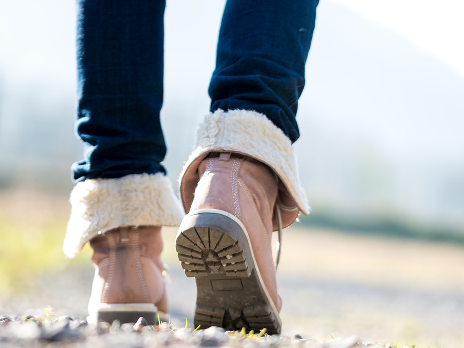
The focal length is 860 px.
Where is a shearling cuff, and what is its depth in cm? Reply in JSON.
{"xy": [250, 145], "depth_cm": 79.4}
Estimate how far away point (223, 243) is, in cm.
77.7
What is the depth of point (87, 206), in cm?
87.2
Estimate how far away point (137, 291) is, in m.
0.874
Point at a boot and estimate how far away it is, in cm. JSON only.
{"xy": [238, 217], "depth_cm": 78.9}
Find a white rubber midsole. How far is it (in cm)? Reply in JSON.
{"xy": [127, 308], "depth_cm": 86.5}
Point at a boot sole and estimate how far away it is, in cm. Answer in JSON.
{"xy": [225, 273], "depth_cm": 80.1}
